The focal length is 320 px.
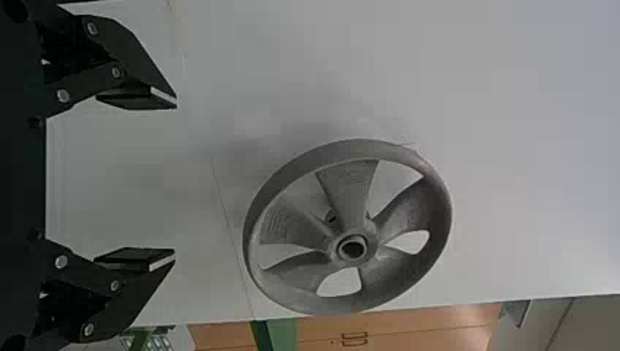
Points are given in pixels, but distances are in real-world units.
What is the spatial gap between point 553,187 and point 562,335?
1.42 m

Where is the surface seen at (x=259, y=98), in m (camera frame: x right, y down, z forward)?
(-0.068, -0.107, 0.430)

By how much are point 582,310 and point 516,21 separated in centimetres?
157.8

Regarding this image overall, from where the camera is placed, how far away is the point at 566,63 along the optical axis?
416 millimetres

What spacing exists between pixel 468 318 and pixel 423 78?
4.721 feet

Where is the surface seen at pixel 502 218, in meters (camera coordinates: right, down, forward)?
(0.337, 0.072, 0.547)

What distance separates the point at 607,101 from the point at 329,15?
41.3 cm

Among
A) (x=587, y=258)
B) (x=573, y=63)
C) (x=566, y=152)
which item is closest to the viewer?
(x=573, y=63)

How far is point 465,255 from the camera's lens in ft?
1.93

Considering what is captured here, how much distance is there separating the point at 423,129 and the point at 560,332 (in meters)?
1.63

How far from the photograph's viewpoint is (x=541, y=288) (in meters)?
0.64

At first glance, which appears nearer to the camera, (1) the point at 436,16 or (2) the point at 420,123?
(1) the point at 436,16

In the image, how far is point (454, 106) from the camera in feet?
1.45

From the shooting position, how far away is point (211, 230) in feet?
1.78

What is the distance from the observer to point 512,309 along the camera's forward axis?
1440 mm

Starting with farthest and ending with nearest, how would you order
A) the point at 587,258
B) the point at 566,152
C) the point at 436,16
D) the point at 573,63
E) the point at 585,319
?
1. the point at 585,319
2. the point at 587,258
3. the point at 566,152
4. the point at 573,63
5. the point at 436,16

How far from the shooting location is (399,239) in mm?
565

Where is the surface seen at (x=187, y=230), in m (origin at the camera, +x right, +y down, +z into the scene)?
(-0.209, 0.091, 0.542)

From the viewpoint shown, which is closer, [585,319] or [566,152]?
[566,152]

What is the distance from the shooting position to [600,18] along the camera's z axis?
0.39 meters

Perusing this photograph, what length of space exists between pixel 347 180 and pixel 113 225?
1.385 feet

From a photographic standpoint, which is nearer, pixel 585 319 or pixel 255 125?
pixel 255 125

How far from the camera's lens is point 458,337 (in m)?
1.54
